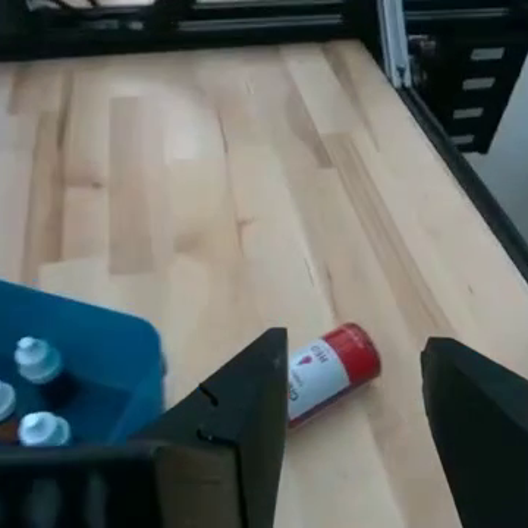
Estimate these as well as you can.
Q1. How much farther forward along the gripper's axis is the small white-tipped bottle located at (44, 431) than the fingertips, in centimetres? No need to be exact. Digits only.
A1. 7

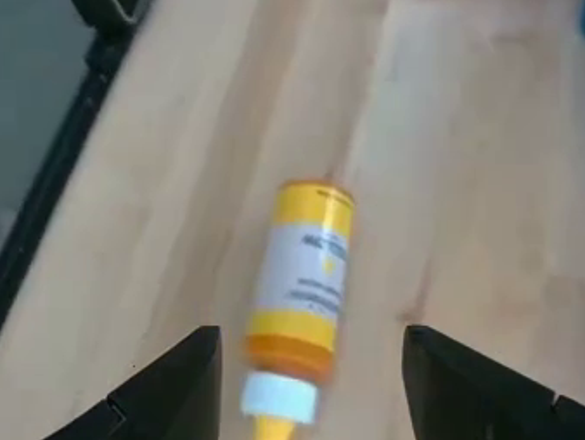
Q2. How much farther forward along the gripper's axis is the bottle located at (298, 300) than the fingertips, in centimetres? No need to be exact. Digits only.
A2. 10

